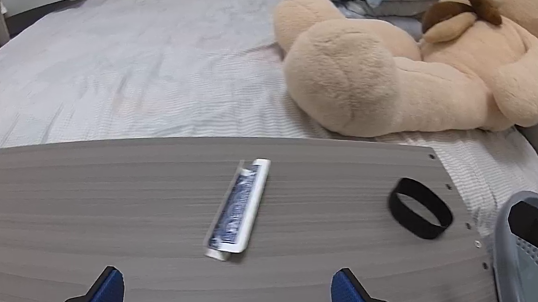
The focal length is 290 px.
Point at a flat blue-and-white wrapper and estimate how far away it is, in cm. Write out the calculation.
Position in the image: (238, 217)
Opposite edges: (222, 203), (257, 214)
Size in pixels = √((257 − 222)² + (214 − 203)²) = 37 px
Physical size ≈ 2.7 cm
Depth = focal length × physical size ÷ size in pixels = 290 × 2.7 ÷ 37 = 21.2 cm
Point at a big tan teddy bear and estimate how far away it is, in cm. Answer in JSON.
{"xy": [438, 68], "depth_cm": 43.6}
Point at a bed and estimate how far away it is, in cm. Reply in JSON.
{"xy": [133, 77], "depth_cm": 54.2}
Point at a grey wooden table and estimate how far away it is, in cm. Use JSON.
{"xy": [41, 254], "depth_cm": 18.3}
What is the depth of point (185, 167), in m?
0.245
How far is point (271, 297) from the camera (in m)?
0.175
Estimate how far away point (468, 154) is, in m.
0.452
